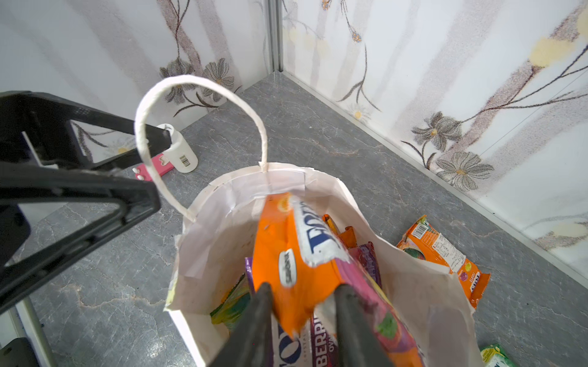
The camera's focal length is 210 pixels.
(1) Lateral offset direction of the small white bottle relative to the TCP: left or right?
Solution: left
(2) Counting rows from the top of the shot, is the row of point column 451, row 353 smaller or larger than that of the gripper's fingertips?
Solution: larger
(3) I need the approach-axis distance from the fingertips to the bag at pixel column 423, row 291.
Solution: about 5.5 centimetres
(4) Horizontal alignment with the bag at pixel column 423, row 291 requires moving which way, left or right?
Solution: right
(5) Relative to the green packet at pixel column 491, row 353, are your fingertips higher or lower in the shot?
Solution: higher
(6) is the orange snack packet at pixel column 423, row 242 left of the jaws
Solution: no
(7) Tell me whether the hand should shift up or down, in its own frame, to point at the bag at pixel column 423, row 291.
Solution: down
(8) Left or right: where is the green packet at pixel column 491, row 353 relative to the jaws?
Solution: right
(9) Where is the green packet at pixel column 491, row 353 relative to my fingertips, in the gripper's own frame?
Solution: right 30.4 centimetres, down 30.0 centimetres, forward 11.2 centimetres
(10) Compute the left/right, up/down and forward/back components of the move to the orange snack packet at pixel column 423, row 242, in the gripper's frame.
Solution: right 23.7 centimetres, down 19.9 centimetres, forward 23.9 centimetres
